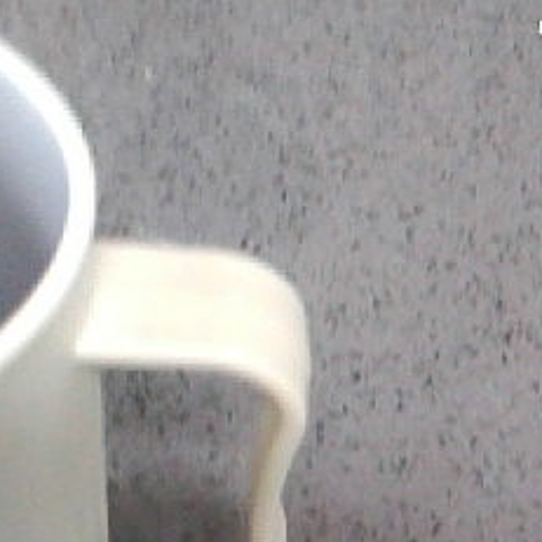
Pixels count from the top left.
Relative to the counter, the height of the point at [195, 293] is nine centimetres.
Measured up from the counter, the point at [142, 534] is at zero centimetres.
